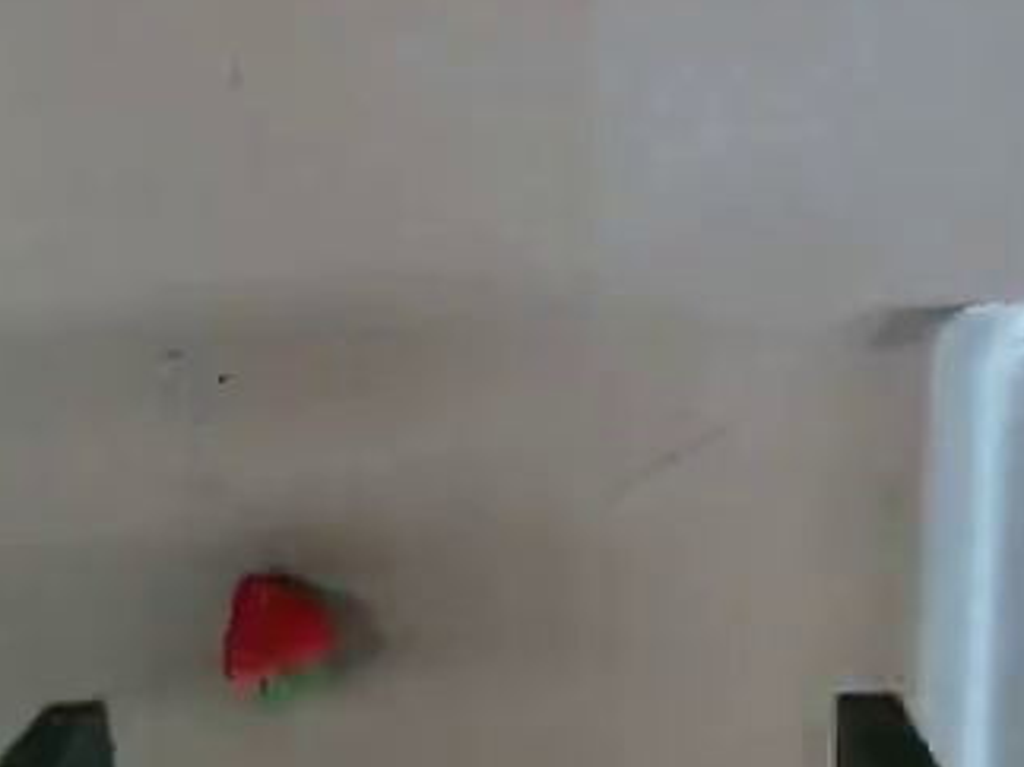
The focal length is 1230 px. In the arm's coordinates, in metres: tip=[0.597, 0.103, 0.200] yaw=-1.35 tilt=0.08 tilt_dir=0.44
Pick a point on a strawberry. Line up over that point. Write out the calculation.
Strawberry: at (280, 632)
Spot straight below the gripper: (537, 438)
Gap right in the picture ≈ -0.071 m
Gap up in the picture ≈ -0.050 m
Picture right, in the arm's axes = (cos(yaw), sin(yaw)) = (cos(-1.35), sin(-1.35)) = (0.219, -0.976)
Picture up, in the arm's axes = (-sin(yaw), cos(yaw)) = (0.976, 0.219)
Move = gap right × picture right + gap up × picture up = -0.071 × (0.219, -0.976) + (-0.050) × (0.976, 0.219) = (-0.064, 0.058) m
Goal = tip + move = (0.597, 0.103) + (-0.064, 0.058) = (0.533, 0.161) m
Length of the move = √((-0.064)² + 0.058²) = 0.086 m
Lined up to begin with (within 0.02 m)? 0.086 ≥ 0.02, so no
